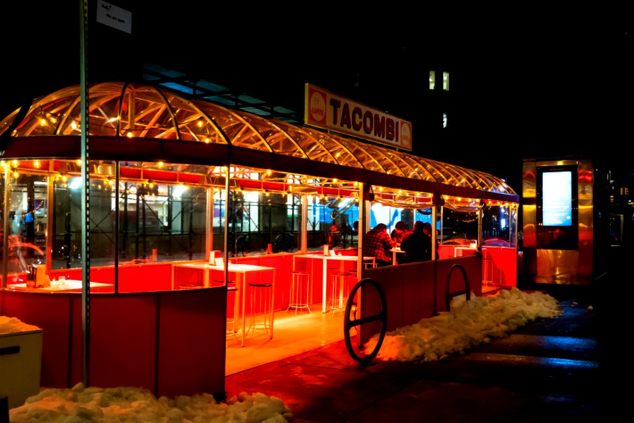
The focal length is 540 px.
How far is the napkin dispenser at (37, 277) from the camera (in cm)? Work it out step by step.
Edges: (38, 264), (38, 287)
True size ~ 29.4 cm
Size in pixels = 287 - 264 = 23 px
Distance = focal length * true size / size in pixels = 540 * 29.4 / 23 = 690.3 cm
